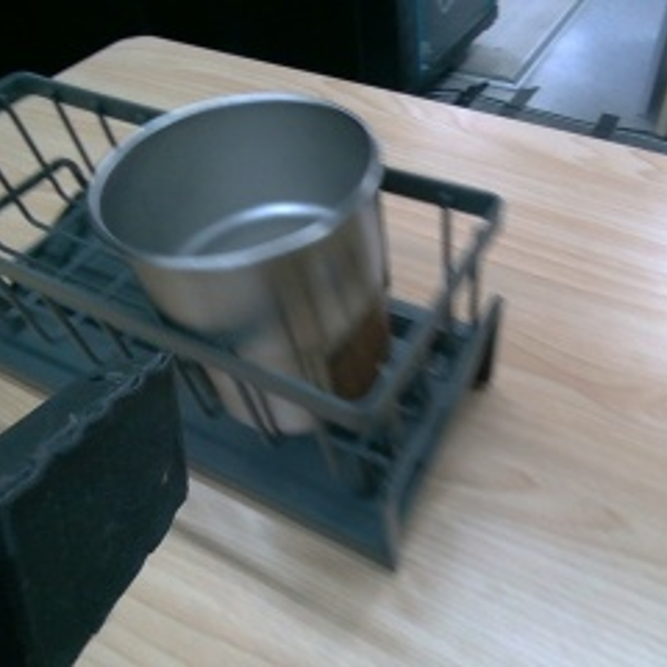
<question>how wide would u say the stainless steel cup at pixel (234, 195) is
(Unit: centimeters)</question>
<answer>6.4</answer>
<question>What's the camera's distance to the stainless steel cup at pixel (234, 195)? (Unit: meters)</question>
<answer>0.205</answer>
